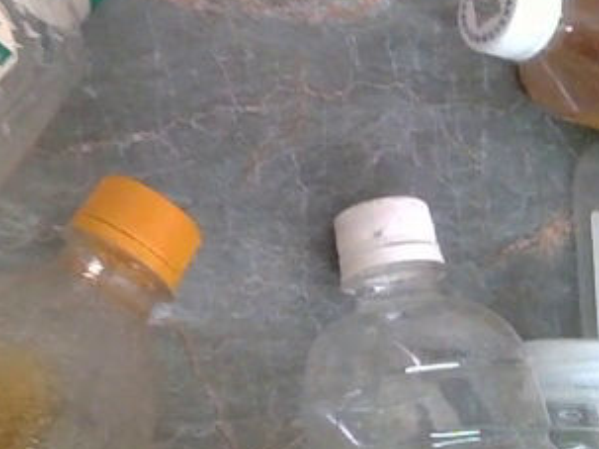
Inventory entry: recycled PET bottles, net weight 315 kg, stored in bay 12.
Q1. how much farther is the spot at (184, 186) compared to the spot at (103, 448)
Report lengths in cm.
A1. 6.3 cm

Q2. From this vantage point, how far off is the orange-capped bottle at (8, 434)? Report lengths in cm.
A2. 15.2 cm

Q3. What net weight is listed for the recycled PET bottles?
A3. 315 kg

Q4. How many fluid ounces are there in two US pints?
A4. 32 US fluid ounces

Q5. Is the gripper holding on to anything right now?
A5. Nothing that I can see

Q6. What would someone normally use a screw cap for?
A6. It seals a bottle so the contents don't spill or leak.

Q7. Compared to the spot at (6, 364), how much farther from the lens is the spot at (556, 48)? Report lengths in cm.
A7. 11.3 cm

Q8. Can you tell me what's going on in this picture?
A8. Several plastic bottles and containers are spread out on a grey, stone-like surface with pale veins and rusty patches. One bottle has an orange cap, another is clear with a white cap, and a brownish one sits in the top right corner. Many of them are cut off by the edges of the photo.

